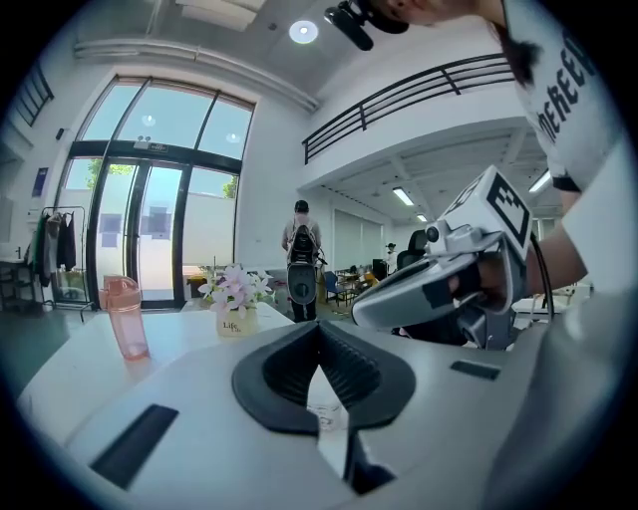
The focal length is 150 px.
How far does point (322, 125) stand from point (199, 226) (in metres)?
3.277

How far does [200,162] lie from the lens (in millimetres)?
2038

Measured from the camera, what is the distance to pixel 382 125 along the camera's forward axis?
1618 mm

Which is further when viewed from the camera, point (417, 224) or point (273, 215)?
point (417, 224)

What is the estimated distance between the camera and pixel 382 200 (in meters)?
4.029

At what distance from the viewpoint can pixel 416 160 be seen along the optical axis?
2.076 metres

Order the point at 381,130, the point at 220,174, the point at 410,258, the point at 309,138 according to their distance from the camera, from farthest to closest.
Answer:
1. the point at 309,138
2. the point at 220,174
3. the point at 381,130
4. the point at 410,258

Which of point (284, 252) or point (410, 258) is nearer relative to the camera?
point (410, 258)

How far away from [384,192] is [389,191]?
5.52 inches

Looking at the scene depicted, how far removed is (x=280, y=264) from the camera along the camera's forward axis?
279.4cm

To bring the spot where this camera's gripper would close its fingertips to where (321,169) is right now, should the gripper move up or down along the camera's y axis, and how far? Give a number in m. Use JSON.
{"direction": "up", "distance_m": 1.508}

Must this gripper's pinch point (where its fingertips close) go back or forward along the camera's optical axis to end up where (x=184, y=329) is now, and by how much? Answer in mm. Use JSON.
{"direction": "forward", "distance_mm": 220}

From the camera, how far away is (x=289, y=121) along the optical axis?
9.381 ft

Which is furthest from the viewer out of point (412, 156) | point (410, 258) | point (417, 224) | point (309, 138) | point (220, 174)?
point (417, 224)

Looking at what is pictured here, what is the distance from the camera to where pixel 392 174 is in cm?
264.1

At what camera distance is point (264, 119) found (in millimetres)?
2501

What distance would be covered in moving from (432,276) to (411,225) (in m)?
5.759

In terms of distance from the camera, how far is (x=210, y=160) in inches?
84.55

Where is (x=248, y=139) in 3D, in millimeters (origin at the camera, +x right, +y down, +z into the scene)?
(-1310, -2138, 2383)

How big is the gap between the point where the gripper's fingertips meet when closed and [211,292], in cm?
34.3

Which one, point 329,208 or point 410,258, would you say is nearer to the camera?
point 410,258

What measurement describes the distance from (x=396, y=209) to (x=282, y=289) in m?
4.461

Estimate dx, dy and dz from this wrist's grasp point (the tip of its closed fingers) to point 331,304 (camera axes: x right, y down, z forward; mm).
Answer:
(343, 1212, 3220)

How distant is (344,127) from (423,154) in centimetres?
147.0

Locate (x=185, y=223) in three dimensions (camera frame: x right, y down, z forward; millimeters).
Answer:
(-2148, -431, 1996)

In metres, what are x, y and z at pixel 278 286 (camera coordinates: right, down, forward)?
(-0.580, 0.567, 2.235)

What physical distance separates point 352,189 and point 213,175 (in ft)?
10.112
